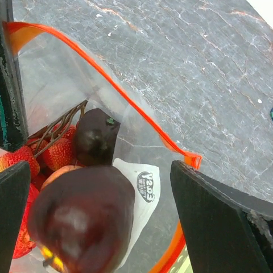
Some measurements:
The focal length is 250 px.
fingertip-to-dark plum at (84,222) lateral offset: left: 1 cm
